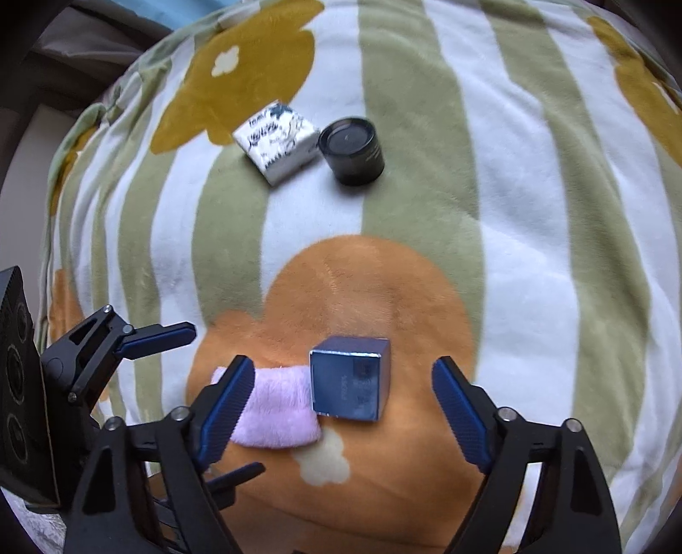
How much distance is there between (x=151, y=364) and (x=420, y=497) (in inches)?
11.21

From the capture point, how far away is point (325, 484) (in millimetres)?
147

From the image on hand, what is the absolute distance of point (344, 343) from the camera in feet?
0.463

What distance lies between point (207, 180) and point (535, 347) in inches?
10.65

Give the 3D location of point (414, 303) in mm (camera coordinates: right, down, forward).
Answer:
(41, 6, 142)

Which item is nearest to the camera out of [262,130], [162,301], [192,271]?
[262,130]

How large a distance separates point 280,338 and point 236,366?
7.2 cm

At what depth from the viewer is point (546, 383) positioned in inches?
4.32

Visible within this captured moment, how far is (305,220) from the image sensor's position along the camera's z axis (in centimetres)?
16.0

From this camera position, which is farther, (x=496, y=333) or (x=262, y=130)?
(x=262, y=130)

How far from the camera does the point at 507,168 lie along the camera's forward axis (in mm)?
127

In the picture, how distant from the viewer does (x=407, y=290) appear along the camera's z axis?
14.3cm

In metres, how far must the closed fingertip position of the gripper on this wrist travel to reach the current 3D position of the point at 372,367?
0.015

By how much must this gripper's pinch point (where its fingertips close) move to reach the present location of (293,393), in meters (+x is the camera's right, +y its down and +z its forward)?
(-0.028, 0.021, 0.010)

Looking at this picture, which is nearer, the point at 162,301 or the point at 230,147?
the point at 230,147

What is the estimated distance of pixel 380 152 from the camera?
0.142 meters

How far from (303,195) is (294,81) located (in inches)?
4.89

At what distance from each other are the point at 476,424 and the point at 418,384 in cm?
7.7

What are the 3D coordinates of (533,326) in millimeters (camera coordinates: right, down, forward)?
(110, 20, 119)

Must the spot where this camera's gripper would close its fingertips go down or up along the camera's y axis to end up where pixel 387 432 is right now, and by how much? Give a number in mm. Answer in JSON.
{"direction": "down", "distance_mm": 49}

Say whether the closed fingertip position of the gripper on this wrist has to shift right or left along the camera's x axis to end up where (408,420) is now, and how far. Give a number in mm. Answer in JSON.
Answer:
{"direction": "right", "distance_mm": 39}

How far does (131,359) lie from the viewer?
0.400 feet

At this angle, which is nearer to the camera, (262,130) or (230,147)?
(262,130)

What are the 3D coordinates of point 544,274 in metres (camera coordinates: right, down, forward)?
(0.120, -0.010, 0.120)

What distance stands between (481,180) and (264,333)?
17.6cm

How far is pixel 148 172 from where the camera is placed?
21.4cm

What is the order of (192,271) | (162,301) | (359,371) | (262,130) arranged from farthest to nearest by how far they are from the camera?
1. (162,301)
2. (192,271)
3. (262,130)
4. (359,371)
